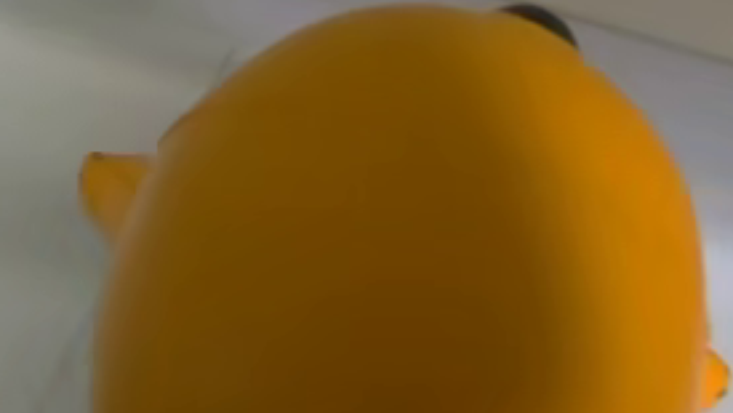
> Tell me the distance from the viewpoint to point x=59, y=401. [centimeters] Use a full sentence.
The depth at point x=59, y=401 is 17.7 centimeters.
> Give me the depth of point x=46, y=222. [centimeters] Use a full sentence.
Relative to the camera, point x=46, y=222 sits at a depth of 19.8 centimeters.
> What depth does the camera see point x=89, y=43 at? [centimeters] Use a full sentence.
The camera is separated from point x=89, y=43 by 22.6 centimeters.
